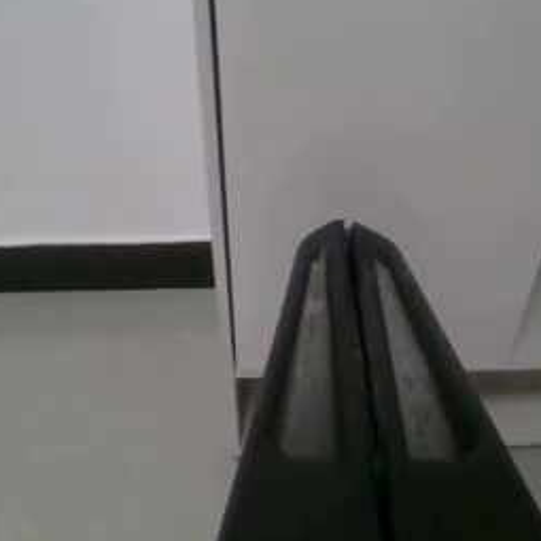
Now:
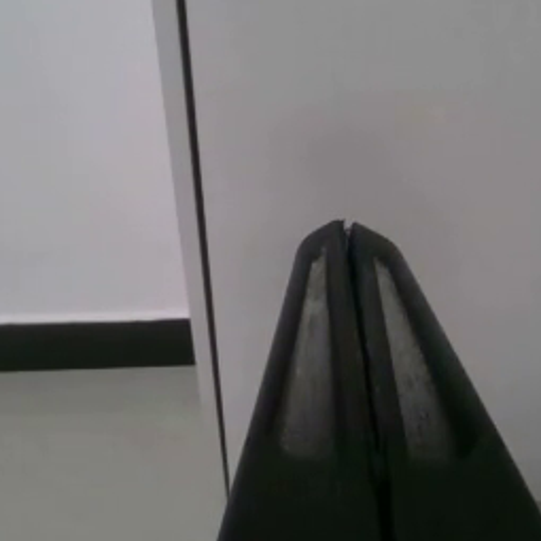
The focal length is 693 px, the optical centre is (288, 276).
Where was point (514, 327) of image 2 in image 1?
[470, 189]
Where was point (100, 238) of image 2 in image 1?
[129, 164]
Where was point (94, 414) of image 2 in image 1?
[119, 325]
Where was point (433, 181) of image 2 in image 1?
[404, 56]
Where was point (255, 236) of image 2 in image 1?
[271, 99]
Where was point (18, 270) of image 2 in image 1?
[55, 194]
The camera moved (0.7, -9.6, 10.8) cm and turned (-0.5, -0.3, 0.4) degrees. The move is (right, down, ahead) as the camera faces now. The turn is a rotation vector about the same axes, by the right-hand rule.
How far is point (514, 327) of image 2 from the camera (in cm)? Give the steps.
Match in image 1: (470, 189)
Lens distortion: small
Without the rotation = (470, 189) rotated by (0.5, 0.3, -0.4) degrees = (473, 181)
Shift in y = 181 - 327 = -146 px
Pixels from centre = 181 - 276 = -95 px
Depth = (focal length * move down - pixels from centre * move ahead) / shift = (693 * (-9.6) - (-95) * 10.8) / (-146) = (-6652.8 - (-1026)) / (-146) = -5626.8 / (-146) = 38.5 cm
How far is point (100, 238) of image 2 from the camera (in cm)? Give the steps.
Match in image 1: (129, 164)
Lens distortion: small
Without the rotation = (129, 164) rotated by (0.5, 0.3, -0.4) degrees = (132, 159)
Shift in y = 159 - 238 = -79 px
Pixels from centre = 159 - 276 = -117 px
Depth = (focal length * move down - pixels from centre * move ahead) / shift = (693 * (-9.6) - (-117) * 10.8) / (-79) = (-6652.8 - (-1263.6)) / (-79) = -5389.2 / (-79) = 68.2 cm
